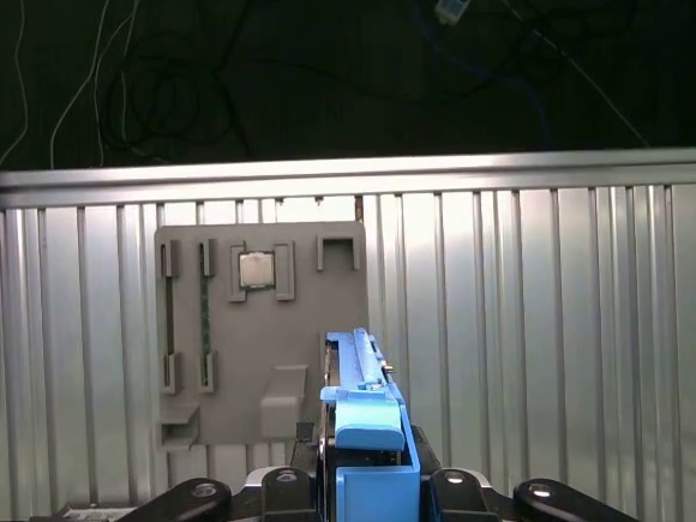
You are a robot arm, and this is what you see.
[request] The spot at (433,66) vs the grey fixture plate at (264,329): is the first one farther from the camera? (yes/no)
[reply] yes
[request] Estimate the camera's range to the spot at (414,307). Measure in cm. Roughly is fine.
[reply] around 48 centimetres
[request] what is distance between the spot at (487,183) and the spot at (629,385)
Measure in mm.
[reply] around 257 millimetres
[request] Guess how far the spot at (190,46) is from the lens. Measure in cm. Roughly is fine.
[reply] around 129 centimetres
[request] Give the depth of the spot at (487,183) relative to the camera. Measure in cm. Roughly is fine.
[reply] around 48 centimetres
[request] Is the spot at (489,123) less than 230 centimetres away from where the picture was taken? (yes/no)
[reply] yes
